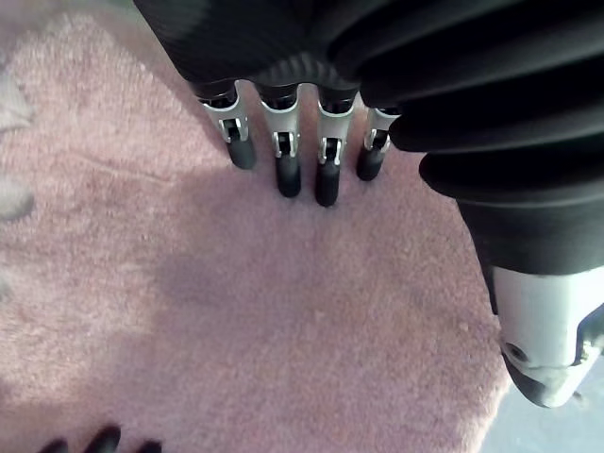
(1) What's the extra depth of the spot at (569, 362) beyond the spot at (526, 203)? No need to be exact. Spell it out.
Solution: one inch
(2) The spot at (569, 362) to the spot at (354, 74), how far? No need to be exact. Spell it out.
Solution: four inches
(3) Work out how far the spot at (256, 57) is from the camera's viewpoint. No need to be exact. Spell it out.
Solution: three inches
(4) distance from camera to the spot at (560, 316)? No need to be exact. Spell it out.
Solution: three inches
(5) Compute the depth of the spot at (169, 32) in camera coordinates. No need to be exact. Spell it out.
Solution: three inches
